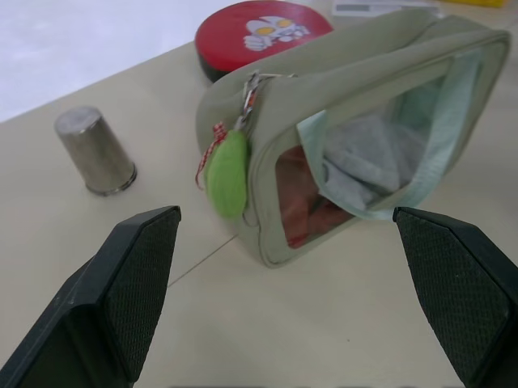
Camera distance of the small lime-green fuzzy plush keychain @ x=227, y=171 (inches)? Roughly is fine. ~8 in
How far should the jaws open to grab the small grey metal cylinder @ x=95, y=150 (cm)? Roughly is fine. ~5 cm
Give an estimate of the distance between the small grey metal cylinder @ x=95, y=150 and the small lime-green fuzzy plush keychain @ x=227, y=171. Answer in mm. ~217 mm
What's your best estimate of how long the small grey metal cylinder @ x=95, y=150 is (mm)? ~102 mm
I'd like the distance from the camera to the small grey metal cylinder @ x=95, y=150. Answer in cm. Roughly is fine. ~34 cm
